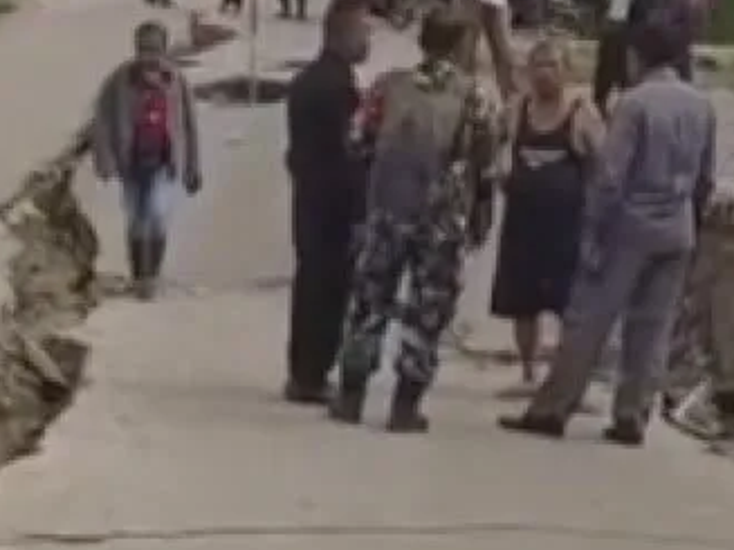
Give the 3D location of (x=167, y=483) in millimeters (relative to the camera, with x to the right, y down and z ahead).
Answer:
(-695, 727, 10097)

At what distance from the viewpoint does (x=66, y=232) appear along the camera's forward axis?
17856mm

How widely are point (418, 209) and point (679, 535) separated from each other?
80.7 inches

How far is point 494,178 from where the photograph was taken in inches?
461

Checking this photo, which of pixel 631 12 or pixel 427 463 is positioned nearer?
pixel 427 463

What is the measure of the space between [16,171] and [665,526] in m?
10.4

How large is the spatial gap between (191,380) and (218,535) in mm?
3518

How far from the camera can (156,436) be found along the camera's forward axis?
36.2ft

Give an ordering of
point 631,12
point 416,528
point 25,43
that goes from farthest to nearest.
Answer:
point 25,43
point 631,12
point 416,528

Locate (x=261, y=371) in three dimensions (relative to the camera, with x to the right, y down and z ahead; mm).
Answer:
(-478, 438, 13177)

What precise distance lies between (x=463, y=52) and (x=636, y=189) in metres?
1.08

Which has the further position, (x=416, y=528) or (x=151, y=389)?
(x=151, y=389)

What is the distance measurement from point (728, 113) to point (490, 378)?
8.42 m

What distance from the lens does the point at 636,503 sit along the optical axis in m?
10.2

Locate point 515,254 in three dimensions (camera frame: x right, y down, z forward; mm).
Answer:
(631, -86, 12422)

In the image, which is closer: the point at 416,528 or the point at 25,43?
the point at 416,528

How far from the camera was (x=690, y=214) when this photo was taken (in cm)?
1119

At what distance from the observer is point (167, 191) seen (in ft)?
50.3

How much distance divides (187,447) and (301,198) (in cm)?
169

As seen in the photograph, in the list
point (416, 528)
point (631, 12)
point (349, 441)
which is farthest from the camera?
point (631, 12)

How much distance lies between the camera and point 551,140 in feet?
39.9

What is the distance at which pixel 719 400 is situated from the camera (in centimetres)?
1315

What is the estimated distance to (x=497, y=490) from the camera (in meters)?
10.2
